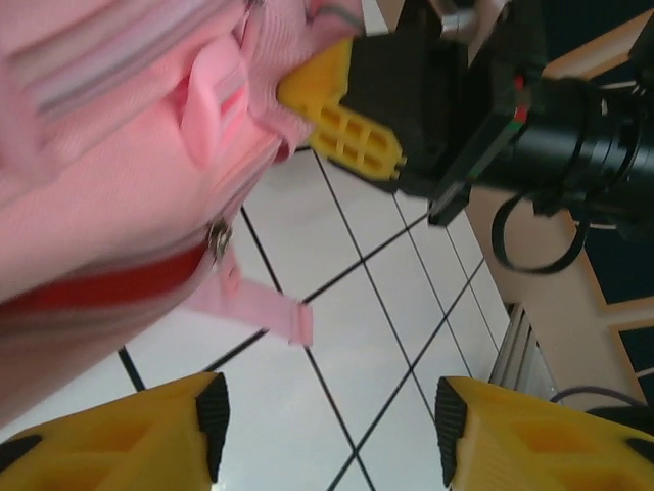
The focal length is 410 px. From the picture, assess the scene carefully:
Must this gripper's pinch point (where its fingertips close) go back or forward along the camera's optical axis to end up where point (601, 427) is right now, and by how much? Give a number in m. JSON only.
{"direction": "back", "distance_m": 0.026}

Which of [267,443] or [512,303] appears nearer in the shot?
[267,443]

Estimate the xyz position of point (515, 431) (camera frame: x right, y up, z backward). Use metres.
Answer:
(0.032, -0.030, -0.067)

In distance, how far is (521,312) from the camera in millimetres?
632

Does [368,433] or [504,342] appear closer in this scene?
[368,433]

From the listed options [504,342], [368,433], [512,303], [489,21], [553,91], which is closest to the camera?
[553,91]

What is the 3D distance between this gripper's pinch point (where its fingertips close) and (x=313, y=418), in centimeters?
16.2

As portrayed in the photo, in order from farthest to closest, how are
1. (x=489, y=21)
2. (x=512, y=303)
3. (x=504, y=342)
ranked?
(x=512, y=303) > (x=504, y=342) > (x=489, y=21)

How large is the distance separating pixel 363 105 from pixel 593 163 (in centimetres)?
10.5

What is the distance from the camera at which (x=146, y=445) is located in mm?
62

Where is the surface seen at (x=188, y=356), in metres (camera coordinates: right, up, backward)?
(-0.065, -0.052, -0.193)

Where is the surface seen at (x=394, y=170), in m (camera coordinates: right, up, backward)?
(0.033, 0.036, -0.189)

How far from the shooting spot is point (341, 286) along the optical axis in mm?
301

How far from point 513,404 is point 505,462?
1.3 cm

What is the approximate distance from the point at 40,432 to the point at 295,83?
16.1 centimetres

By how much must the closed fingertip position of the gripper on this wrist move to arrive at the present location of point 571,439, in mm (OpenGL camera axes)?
(41, 1, 25)

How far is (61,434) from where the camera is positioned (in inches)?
2.56

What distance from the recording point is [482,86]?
0.154 meters

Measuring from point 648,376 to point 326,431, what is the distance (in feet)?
1.917

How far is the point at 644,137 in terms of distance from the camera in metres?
0.173

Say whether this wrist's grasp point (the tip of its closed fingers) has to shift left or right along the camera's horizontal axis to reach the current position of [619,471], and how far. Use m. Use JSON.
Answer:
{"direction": "right", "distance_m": 0.041}

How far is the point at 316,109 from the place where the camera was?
17.8cm

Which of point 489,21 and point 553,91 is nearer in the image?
point 553,91

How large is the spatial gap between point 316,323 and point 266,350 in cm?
4.8

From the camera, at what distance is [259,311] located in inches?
9.22

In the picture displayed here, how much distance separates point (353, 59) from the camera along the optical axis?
0.559ft

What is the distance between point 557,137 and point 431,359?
9.82 inches
